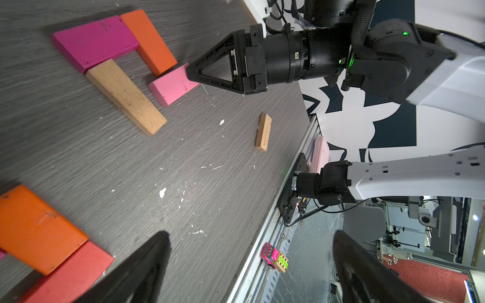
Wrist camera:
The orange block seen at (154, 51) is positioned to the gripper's left.
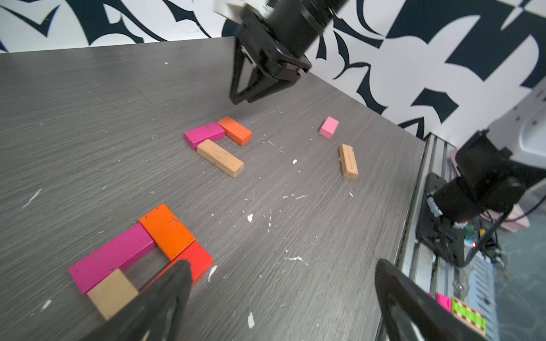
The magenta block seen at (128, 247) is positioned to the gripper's left.
